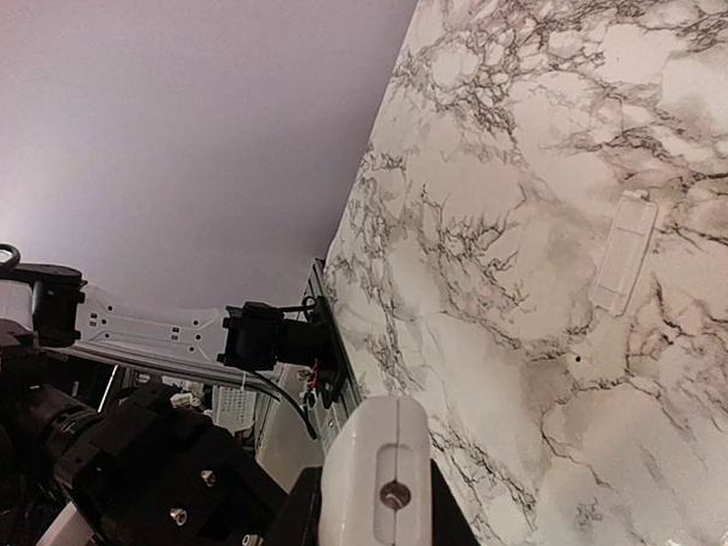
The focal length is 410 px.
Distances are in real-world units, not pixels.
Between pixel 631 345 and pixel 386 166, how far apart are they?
405 mm

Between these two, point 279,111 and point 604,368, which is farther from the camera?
point 279,111

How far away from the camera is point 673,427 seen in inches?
5.03

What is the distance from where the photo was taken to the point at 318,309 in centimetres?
63.1

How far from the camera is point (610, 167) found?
0.619ft

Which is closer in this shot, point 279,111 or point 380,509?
point 380,509

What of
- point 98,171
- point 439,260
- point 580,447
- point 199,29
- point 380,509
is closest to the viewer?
point 380,509

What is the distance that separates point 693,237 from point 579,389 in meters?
0.09

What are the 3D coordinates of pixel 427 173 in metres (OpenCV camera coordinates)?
(0.063, -0.098, 0.397)

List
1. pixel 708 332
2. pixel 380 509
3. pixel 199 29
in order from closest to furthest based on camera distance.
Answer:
pixel 380 509, pixel 708 332, pixel 199 29

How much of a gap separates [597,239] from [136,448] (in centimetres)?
23.2

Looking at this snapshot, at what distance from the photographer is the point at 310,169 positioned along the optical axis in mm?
670

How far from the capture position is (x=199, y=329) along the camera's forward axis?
474 millimetres

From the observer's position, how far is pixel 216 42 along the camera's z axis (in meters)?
0.55

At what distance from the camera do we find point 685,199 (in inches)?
5.64

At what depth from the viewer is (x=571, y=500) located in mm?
165

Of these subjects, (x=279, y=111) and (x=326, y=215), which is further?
(x=326, y=215)

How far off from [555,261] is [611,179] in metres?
0.06

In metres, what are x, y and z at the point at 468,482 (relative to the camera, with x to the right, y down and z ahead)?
(0.069, 0.137, 0.240)

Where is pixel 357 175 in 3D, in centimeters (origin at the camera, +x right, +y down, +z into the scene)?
(-1.0, -15.1, 62.6)

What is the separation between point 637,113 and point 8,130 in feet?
2.80

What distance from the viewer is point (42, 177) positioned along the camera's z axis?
558 millimetres

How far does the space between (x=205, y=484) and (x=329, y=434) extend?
370 mm
